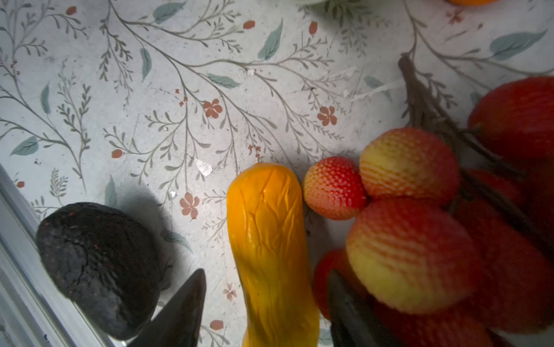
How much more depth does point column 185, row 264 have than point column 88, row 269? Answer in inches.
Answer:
1.6 inches.
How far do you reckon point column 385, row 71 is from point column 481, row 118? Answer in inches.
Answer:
I'd say 2.4 inches.
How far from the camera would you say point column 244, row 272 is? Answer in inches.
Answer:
It's roughly 4.1 inches from the lens.
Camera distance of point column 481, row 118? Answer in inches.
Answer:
About 3.9 inches from the camera.
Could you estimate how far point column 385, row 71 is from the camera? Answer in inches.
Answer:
Somewhere near 5.3 inches.
